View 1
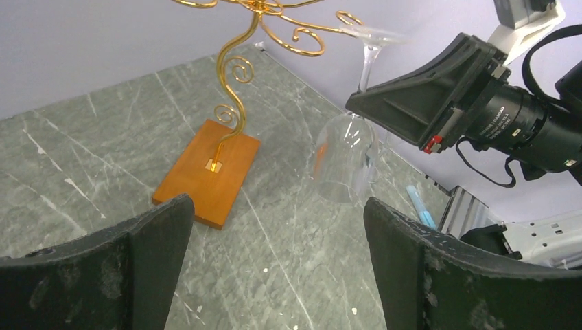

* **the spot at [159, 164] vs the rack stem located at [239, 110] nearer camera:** The rack stem located at [239, 110].
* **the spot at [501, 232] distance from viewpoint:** 46.9 cm.
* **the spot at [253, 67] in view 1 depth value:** 80.6 cm.
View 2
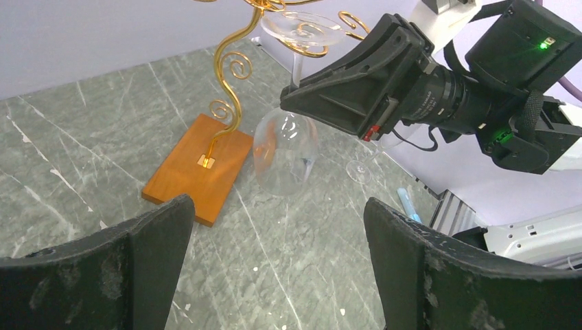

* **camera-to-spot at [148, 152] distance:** 51.6 cm.
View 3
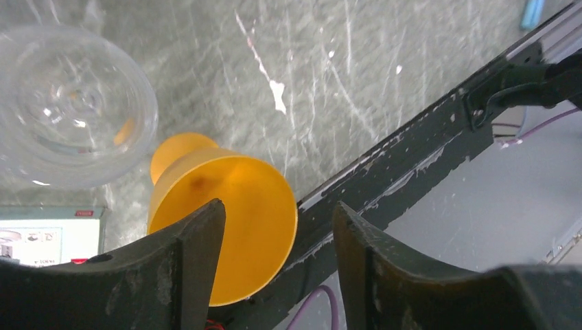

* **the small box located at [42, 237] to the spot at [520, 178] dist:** 72.3 cm.
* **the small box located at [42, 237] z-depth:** 23.2 cm.
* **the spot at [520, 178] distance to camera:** 56.5 cm.
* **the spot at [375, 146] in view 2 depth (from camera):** 78.9 cm.
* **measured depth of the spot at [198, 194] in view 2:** 48.4 cm.
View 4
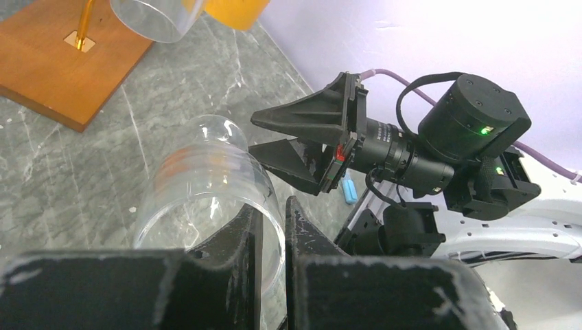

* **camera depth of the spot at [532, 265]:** 84.7 cm.
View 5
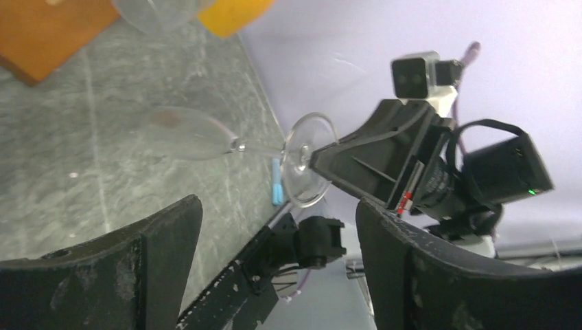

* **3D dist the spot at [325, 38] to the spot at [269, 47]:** 14.8 cm.
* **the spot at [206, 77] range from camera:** 56.9 cm.
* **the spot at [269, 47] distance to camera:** 74.4 cm.
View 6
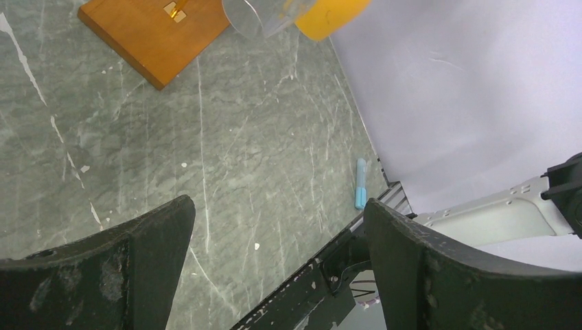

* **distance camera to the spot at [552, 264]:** 61.0 cm.
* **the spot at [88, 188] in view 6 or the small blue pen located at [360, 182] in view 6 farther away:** The small blue pen located at [360, 182] in view 6.
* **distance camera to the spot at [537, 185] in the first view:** 66.7 cm.
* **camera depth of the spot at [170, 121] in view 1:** 59.3 cm.
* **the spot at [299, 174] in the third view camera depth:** 35.8 cm.
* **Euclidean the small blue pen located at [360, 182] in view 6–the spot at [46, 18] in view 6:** 56.9 cm.
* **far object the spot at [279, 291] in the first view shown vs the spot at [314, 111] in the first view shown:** The spot at [314, 111] in the first view shown.
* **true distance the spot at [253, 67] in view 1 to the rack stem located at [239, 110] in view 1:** 42.3 cm.
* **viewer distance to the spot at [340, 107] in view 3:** 36.4 cm.
